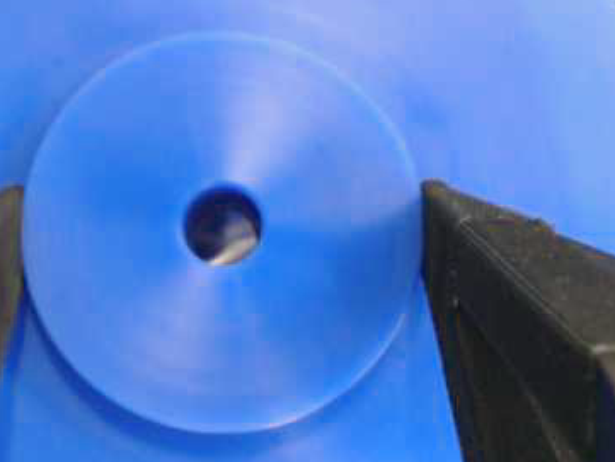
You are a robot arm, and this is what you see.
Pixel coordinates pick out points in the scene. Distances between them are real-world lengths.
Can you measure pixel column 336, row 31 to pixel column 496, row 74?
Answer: About 2.4 centimetres.
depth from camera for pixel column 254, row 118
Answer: About 15.4 centimetres.
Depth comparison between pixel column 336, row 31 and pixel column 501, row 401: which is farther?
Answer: Pixel column 336, row 31.
